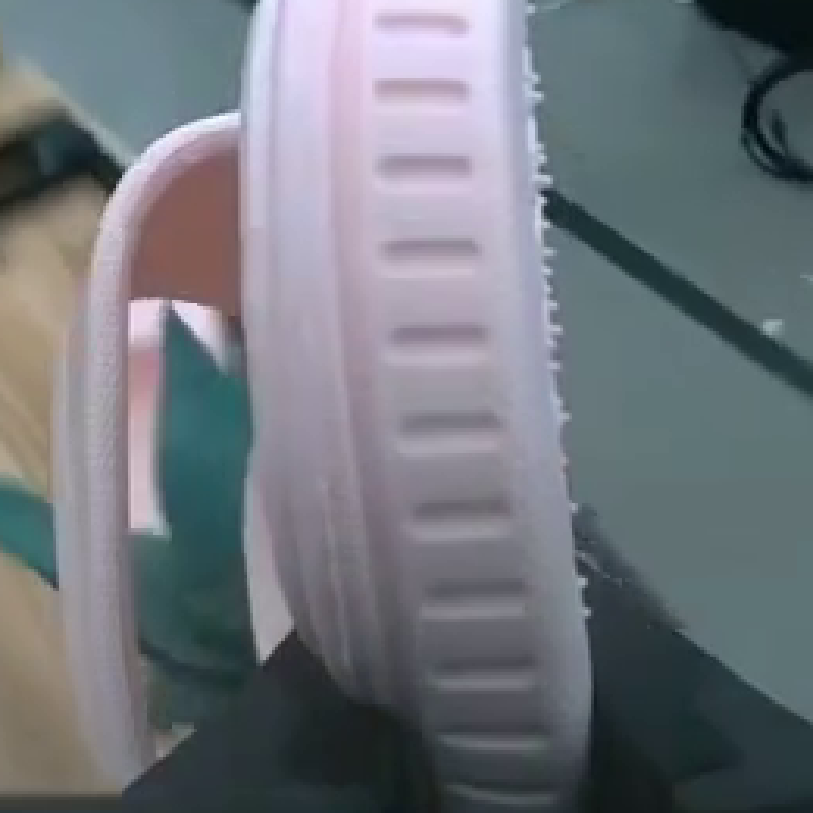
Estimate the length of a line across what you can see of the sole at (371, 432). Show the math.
Actual size ≈ 2.1 cm
Opposite edges: (259, 443), (564, 414)
Size in pixels = √((564 - 259)² + (443 - 414)²) = 306 px
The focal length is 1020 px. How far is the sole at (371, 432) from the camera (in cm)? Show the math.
Distance = focal length × actual size / size in pixels = 1020 × 2.1 / 306 = 7.0 cm
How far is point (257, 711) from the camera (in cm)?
6.7
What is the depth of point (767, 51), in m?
2.49
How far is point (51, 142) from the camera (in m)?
0.84
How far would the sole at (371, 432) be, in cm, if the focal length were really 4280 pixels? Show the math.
Distance = focal length × actual size / size in pixels = 4280 × 2.1 / 306 = 29.4 cm
